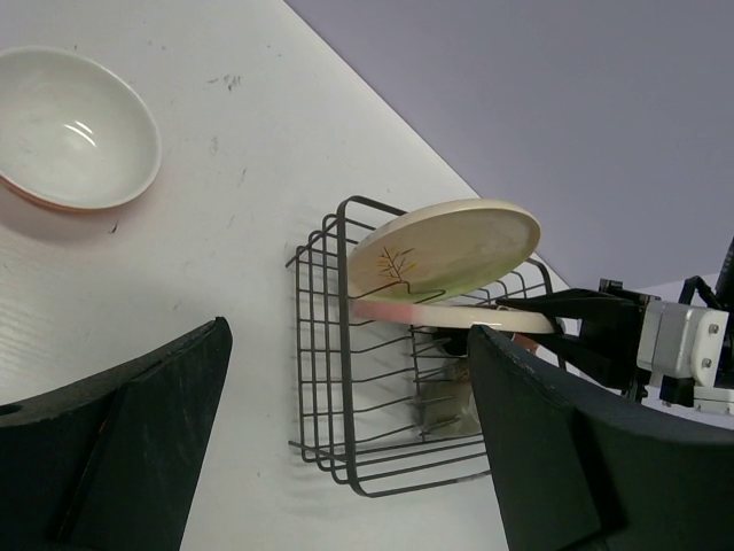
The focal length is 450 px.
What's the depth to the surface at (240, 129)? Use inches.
approximately 18.6 in
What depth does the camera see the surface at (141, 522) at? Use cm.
approximately 9.3 cm
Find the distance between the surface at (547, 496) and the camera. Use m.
approximately 0.085 m
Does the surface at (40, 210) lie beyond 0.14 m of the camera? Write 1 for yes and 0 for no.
1
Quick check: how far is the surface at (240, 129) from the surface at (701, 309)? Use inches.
approximately 16.9 in
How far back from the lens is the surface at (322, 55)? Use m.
approximately 0.596 m
